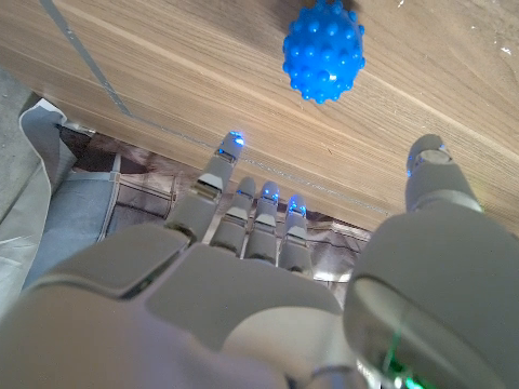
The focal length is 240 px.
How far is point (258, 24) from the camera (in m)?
0.211
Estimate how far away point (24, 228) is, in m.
0.575
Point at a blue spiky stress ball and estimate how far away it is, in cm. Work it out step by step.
Location: (324, 57)
Edge pixels: (283, 51), (362, 51)
Size in the image = 362 - 283 = 79 px
Physical size ≈ 5.4 cm
Distance = focal length · physical size / size in the image = 240 · 5.4 / 79 = 16.4 cm
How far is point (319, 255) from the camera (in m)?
0.837
